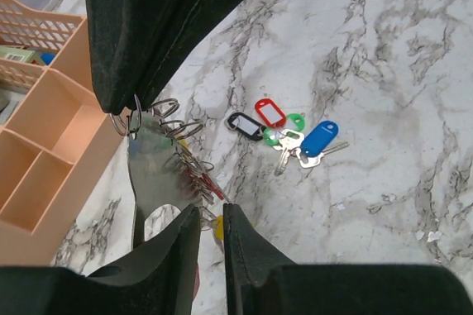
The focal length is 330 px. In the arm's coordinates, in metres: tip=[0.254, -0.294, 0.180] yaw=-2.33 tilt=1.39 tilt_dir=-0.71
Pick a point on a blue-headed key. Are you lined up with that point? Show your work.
Blue-headed key: at (324, 133)
Spot straight below the gripper: (263, 278)
Error right in the image: about 0.073 m
Error up in the image: about 0.138 m
Image right, in the arm's axes = (cos(yaw), sin(yaw)) = (cos(-2.33), sin(-2.33)) = (-0.688, -0.725)
Image up, in the arm's axes = (-sin(yaw), cos(yaw)) = (0.725, -0.688)
Move = error right * image right + error up * image up = 0.073 * (-0.688, -0.725) + 0.138 * (0.725, -0.688) = (0.050, -0.148) m
New position = tip + move = (0.254, -0.294) + (0.050, -0.148) = (0.304, -0.442) m
Length of the move = sqrt(0.050^2 + (-0.148)^2) = 0.156 m
Lined up (within 0.02 m)? 0.156 >= 0.02, so no
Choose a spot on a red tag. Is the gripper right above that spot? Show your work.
Red tag: at (270, 112)
Spot straight below the gripper: (263, 278)
Error right in the image: about 0.020 m
Error up in the image: about 0.173 m
Image right, in the arm's axes = (cos(yaw), sin(yaw)) = (cos(-2.33), sin(-2.33)) = (-0.688, -0.725)
Image up, in the arm's axes = (-sin(yaw), cos(yaw)) = (0.725, -0.688)
Move = error right * image right + error up * image up = 0.020 * (-0.688, -0.725) + 0.173 * (0.725, -0.688) = (0.112, -0.134) m
New position = tip + move = (0.254, -0.294) + (0.112, -0.134) = (0.366, -0.428) m
Length of the move = sqrt(0.112^2 + (-0.134)^2) = 0.175 m
Lined up (within 0.02 m)? 0.175 >= 0.02, so no
